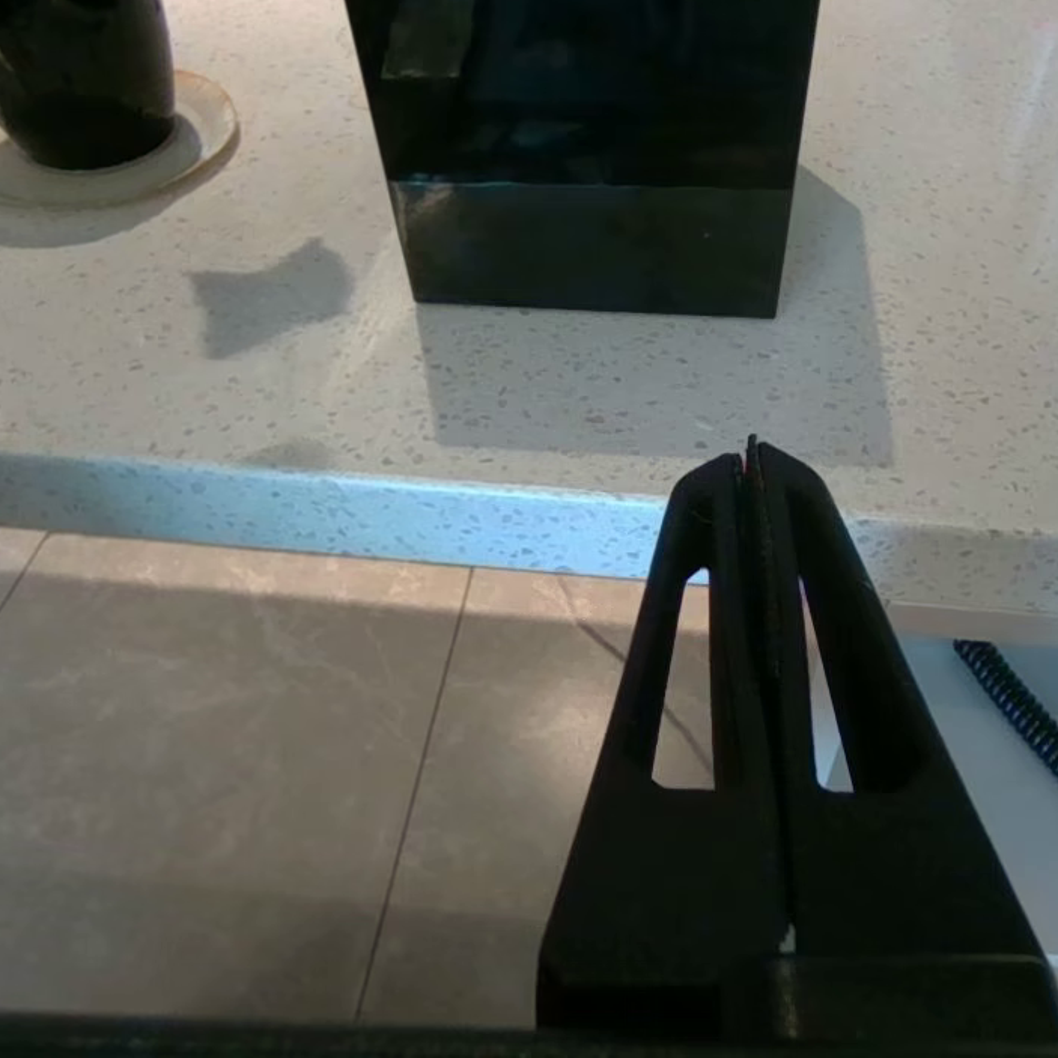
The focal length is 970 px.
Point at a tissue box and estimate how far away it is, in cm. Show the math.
Location: (590, 140)
Endpoints: (378, 146), (799, 146)
Size in the image = 799 - 378 = 421 px
Actual size: about 12.4 cm
Depth = focal length * actual size / size in the image = 970 * 12.4 / 421 = 28.6 cm
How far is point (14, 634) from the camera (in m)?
1.255
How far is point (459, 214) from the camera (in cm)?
30.1
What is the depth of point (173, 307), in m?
0.347
